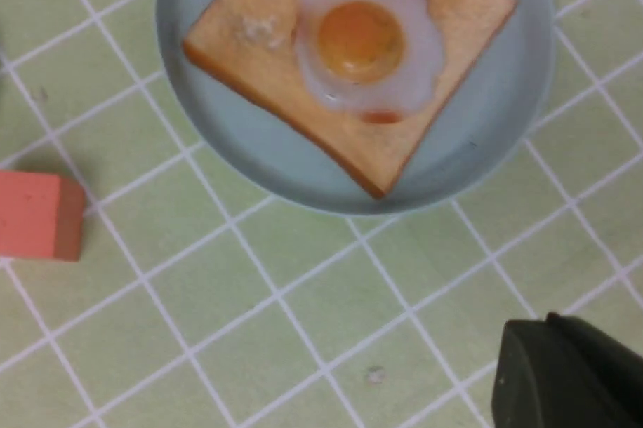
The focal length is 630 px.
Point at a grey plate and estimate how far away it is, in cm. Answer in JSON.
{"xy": [491, 111], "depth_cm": 31.2}
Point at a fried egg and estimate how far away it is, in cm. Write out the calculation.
Location: (366, 37)
Edge pixels: (294, 35), (441, 35)
Size in the image = 441 - 294 = 147 px
True size ≈ 6.9 cm
Distance from the camera = focal length × true size / size in the image = 630 × 6.9 / 147 = 29.6 cm
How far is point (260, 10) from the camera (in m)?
0.299
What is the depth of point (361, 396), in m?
0.292
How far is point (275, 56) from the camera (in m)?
0.295
